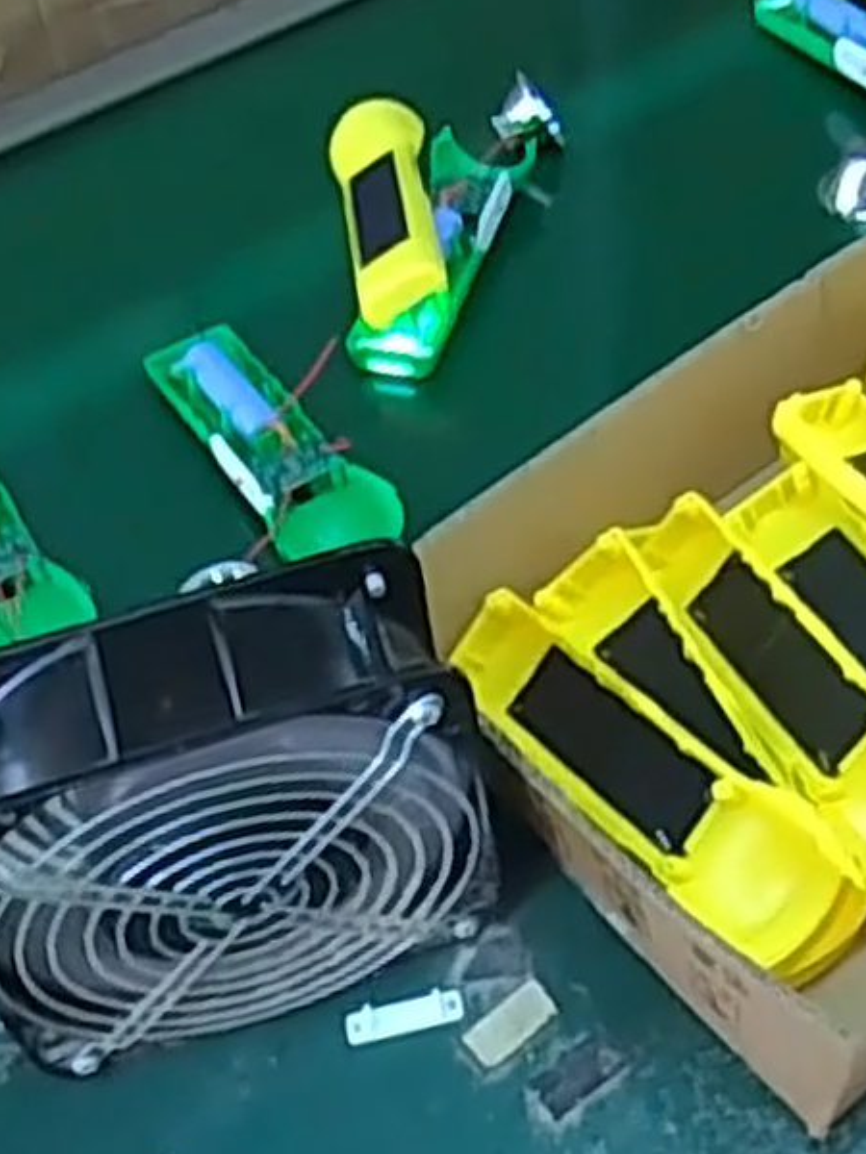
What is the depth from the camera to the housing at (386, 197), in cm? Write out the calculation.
Edges: (367, 98), (398, 316)
Real span parallel to the image plane ≈ 10.7 cm
Span in pixels = √((398 − 367)² + (316 − 98)²) = 220 px
Focal length ≈ 1470 px
Distance = focal length × real span / span in pixels = 1470 × 10.7 / 220 = 71.5 cm
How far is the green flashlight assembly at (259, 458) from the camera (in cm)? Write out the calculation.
Edges: (201, 331), (354, 545)
Real span parallel to the image plane ≈ 11.3 cm
Span in pixels = √((354 − 201)² + (545 − 331)²) = 263 px
Distance = focal length × real span / span in pixels = 1470 × 11.3 / 263 = 63.2 cm
